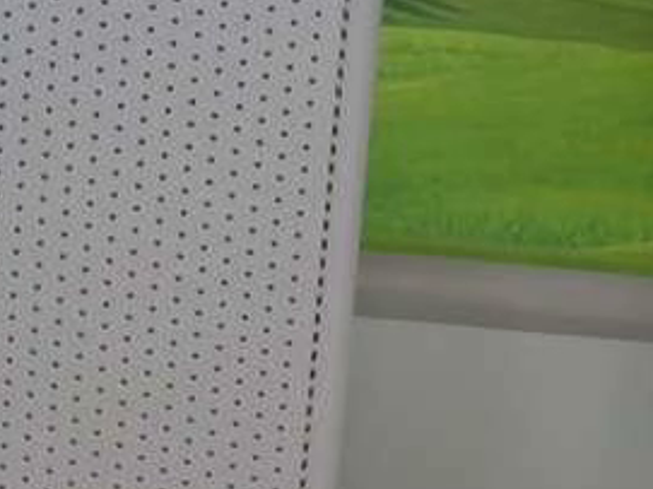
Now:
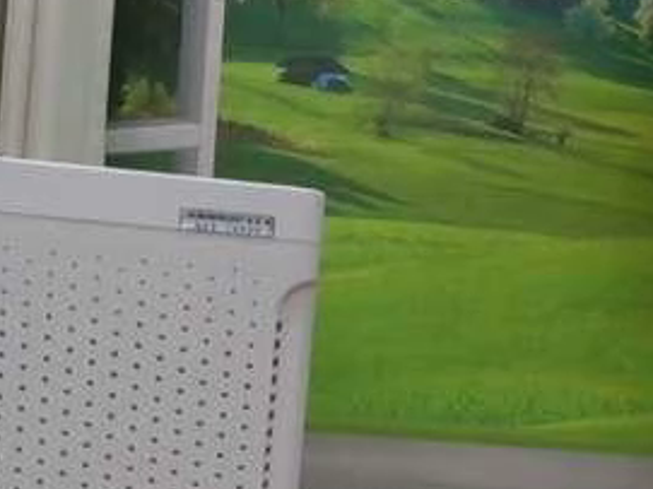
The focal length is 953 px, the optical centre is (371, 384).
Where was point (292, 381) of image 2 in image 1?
[364, 37]
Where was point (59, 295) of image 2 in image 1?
out of view
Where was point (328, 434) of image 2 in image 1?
[382, 253]
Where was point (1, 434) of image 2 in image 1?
[55, 85]
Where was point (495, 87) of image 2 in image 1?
out of view
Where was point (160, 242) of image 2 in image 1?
out of view
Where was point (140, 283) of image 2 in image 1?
out of view
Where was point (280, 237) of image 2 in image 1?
out of view
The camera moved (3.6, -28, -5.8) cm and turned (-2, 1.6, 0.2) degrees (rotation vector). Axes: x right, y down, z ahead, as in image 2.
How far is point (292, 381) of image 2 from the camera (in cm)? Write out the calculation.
Match in image 1: (364, 37)
Lens distortion: small
Corrected for the turn = (364, 37) rotated by (2, -1.6, -0.2) degrees = (336, -1)
Shift in y = -1 - 381 = -382 px
Pixels from centre = -1 - 384 = -385 px
Depth = (focal length * move down - pixels from centre * move ahead) / shift = (953 * (-28) - (-385) * (-5.8)) / (-382) = (-26684 - 2233) / (-382) = -28917 / (-382) = 75.7 cm
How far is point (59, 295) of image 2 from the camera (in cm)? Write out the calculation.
Match in image 1: out of view, so can't triangulate
Estimated depth ≈ 72.1 cm
